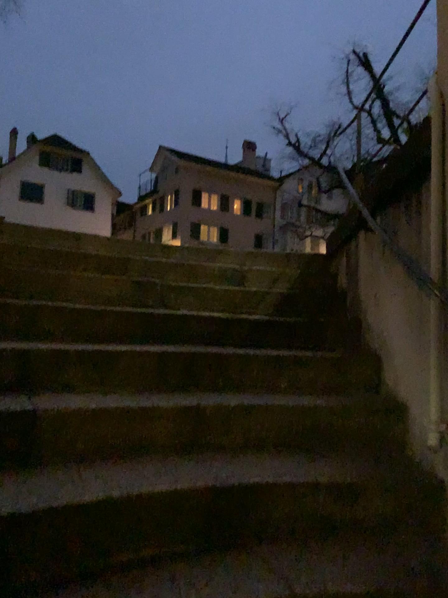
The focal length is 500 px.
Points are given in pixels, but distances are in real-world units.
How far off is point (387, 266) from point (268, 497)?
1.08 metres

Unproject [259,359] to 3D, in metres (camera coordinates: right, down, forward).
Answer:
(0.17, 0.31, 2.30)

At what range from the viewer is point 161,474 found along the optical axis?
1568 mm

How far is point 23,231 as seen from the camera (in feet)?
9.78

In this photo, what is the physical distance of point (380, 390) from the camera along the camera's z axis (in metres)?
2.08

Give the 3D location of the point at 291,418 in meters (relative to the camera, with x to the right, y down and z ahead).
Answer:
(0.26, 0.47, 1.87)

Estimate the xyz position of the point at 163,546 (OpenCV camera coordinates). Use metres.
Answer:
(-0.16, 0.69, 1.35)

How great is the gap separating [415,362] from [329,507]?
622 millimetres

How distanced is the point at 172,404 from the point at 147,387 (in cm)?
24

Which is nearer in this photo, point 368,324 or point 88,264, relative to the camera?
point 368,324

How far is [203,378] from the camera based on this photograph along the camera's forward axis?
6.95 feet

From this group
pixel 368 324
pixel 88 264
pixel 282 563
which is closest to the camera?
pixel 282 563

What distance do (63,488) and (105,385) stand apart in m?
0.56

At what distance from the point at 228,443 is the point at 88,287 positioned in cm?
123

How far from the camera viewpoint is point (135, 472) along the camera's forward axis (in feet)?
5.15

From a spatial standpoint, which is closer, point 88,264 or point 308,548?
point 308,548

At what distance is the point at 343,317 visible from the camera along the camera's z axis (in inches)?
107

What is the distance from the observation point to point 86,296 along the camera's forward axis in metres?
2.53

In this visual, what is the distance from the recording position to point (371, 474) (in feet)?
5.62

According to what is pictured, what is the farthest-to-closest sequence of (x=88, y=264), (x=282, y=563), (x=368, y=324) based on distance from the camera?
(x=88, y=264)
(x=368, y=324)
(x=282, y=563)

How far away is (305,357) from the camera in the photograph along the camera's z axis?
236 centimetres

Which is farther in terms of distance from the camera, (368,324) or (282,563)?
(368,324)

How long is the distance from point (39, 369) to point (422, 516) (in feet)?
4.63
